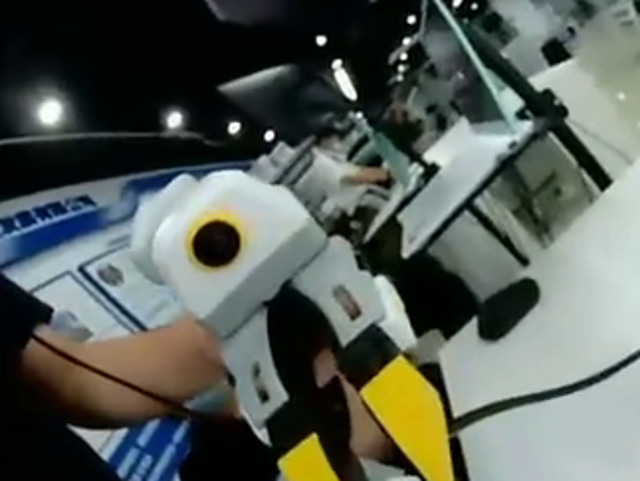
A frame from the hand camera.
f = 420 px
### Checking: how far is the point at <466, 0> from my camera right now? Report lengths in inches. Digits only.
184.7

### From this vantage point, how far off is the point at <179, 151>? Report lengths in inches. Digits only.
138.4

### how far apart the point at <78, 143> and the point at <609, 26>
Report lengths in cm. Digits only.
543.6

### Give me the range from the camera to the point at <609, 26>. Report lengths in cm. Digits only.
374.7

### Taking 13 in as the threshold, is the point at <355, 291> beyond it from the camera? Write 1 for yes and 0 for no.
0

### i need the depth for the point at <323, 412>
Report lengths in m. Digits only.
0.172

